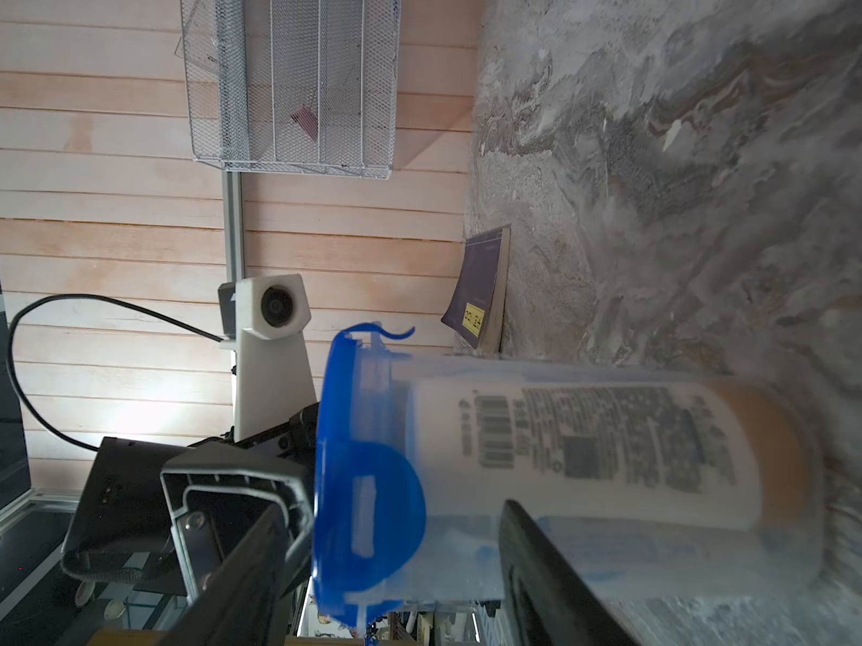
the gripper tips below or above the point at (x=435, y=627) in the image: above
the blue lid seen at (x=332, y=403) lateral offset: 1.9 cm to the left
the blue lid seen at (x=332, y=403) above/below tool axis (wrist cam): 2.3 cm up
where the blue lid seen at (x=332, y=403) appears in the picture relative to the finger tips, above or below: above
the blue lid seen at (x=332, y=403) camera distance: 10.1 cm
